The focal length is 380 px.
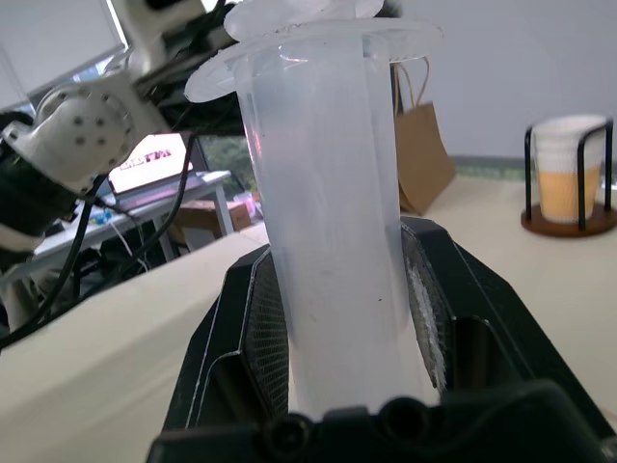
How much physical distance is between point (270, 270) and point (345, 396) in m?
0.038

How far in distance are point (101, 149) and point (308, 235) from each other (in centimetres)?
21.9

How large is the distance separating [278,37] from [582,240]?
49.8 centimetres

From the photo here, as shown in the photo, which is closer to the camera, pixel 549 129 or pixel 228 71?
pixel 228 71

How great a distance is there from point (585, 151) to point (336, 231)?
0.453 meters

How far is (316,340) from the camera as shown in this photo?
0.307 ft

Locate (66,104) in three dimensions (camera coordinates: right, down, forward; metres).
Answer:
(-0.145, -0.078, 0.230)

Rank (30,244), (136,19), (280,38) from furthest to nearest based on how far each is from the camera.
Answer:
1. (30,244)
2. (136,19)
3. (280,38)

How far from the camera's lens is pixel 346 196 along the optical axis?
83 mm

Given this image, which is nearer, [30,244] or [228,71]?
[228,71]

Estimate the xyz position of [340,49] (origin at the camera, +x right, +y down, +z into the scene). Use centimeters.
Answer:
(0.8, -3.8, 7.9)

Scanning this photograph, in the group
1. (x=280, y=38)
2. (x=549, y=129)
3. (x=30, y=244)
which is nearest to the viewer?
(x=280, y=38)

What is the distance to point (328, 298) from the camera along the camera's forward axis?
0.089 meters

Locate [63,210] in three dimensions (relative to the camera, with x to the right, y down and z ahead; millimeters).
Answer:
(-163, -14, 256)

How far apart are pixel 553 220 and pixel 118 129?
0.494 meters

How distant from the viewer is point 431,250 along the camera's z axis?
7.8 cm

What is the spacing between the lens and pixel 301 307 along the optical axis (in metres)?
0.092

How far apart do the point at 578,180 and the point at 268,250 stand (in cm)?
46.5

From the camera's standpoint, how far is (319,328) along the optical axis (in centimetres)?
9.2

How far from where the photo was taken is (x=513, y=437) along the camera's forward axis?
0.161 feet

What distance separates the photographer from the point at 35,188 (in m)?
0.237

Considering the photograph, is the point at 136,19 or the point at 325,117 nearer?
the point at 325,117

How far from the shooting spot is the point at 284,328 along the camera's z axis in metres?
0.094
